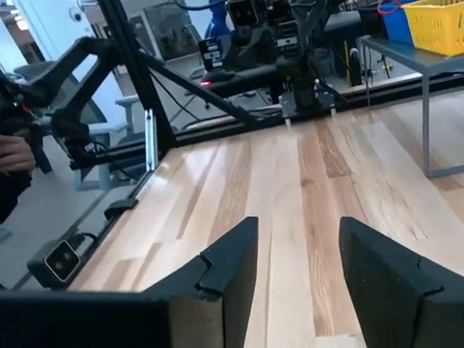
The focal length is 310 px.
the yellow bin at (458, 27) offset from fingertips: 0.197 meters right, then 0.089 meters up, then 0.282 meters forward
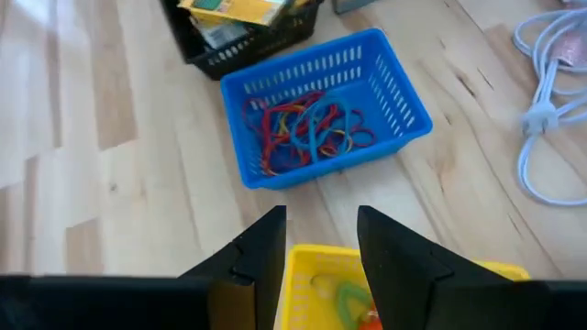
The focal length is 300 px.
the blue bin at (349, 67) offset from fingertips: 0.044 meters right, then 0.045 meters up, then 0.216 meters forward
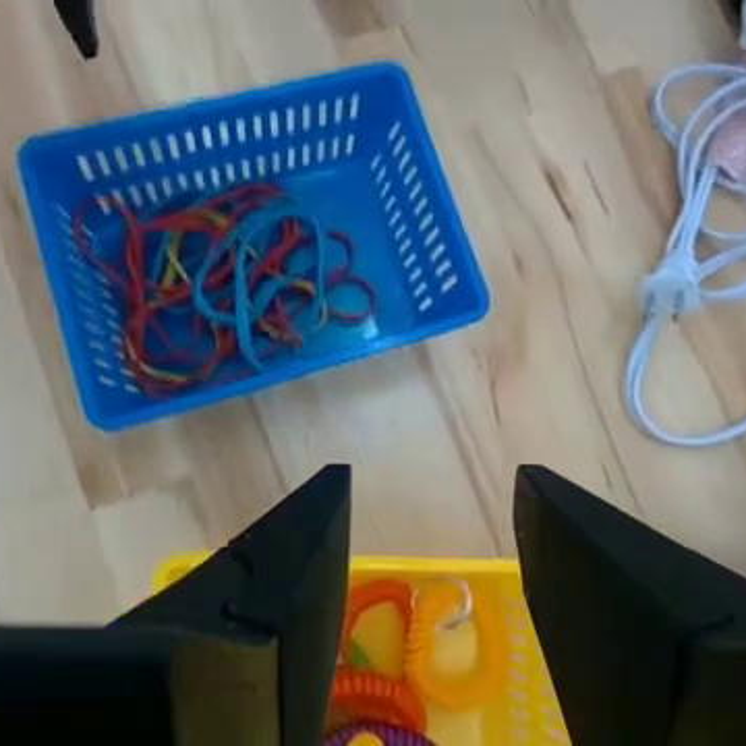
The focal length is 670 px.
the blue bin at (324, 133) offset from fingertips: 0.031 meters left, then 0.052 meters up, then 0.216 meters forward
